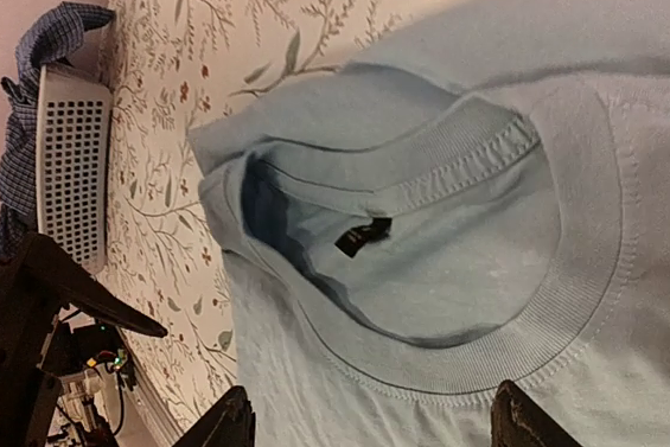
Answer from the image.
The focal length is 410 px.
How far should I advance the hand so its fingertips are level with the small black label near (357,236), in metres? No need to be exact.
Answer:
Ignoring sideways offset, the small black label near (357,236) is ahead of the fingertips along the gripper's pointing direction by 0.07 m.
